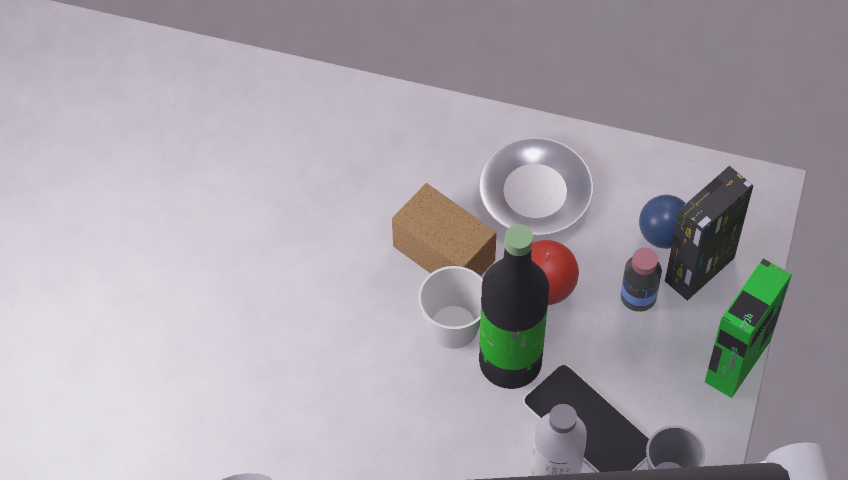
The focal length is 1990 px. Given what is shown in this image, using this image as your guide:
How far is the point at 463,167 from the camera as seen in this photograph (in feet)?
8.289

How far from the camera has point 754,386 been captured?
7.780 feet

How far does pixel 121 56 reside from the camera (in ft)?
8.582

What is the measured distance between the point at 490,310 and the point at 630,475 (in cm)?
48.0

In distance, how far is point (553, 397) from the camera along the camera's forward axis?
235.7cm

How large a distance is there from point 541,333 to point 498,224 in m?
0.242

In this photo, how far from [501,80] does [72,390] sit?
1.429 meters

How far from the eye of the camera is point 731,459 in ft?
7.628

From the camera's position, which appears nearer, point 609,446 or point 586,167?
point 609,446

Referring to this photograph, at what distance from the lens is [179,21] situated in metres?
3.675

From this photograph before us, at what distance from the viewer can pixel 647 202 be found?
96.21 inches

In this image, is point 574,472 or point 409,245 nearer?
point 574,472

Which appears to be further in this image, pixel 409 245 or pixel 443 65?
pixel 443 65

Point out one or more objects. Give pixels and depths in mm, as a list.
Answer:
- box [442,234]: 2396 mm

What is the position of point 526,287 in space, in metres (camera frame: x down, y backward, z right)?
(0.052, -2.188, 0.113)

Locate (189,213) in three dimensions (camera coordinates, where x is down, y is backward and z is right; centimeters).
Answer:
(-3.3, -249.6, -29.4)

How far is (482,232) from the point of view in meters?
2.397

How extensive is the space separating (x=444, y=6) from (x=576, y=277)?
4.555 ft
